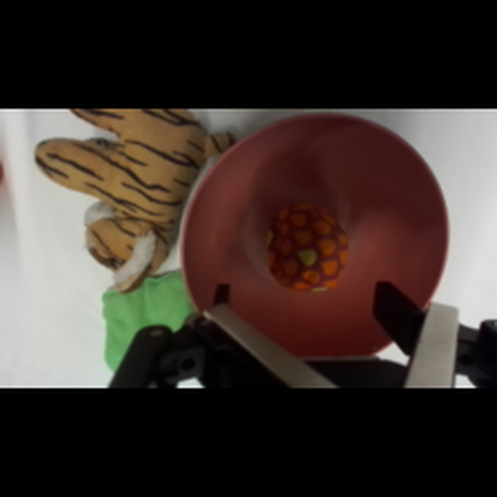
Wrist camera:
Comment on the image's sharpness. Soft and slightly blurry.
Is the object @ (307, 247) small enough across to fit a 10 cm opening? yes
Ranking the object @ (307, 247) and the striped tiger plush @ (145, 183) by distance from the camera, which comes out farther? object @ (307, 247)
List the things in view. A reddish bowl, a round patterned object, a striped tiger plush, a green item and a gripper are in view.
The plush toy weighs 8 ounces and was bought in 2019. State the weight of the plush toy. 8 ounces
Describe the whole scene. A gripper with dark jaws reaches over a reddish bowl that holds a round, orange and dark red patterned object. To the left of the bowl lies a striped tiger plush, with a green item below it. Everything rests on a white surface.
